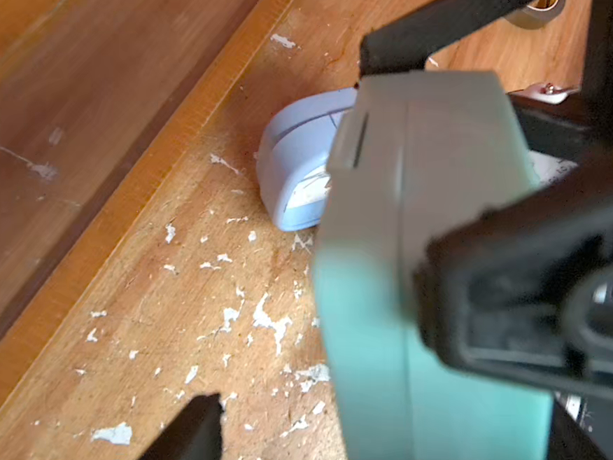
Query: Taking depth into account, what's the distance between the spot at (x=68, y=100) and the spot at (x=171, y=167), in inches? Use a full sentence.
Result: Measured point to point, the spot at (x=68, y=100) and the spot at (x=171, y=167) are 3.0 inches apart.
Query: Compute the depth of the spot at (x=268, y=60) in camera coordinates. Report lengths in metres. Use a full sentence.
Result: The estimated depth of the spot at (x=268, y=60) from the camera is 0.342 metres.
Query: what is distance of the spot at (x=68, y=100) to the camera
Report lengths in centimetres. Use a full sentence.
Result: In camera coordinates, the spot at (x=68, y=100) has a depth of 29.6 centimetres.
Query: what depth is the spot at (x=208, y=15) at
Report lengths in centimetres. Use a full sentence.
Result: In this image, the depth of the spot at (x=208, y=15) is roughly 33.0 centimetres.
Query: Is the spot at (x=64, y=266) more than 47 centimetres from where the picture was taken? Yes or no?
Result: no
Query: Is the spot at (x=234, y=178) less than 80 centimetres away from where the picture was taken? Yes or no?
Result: yes
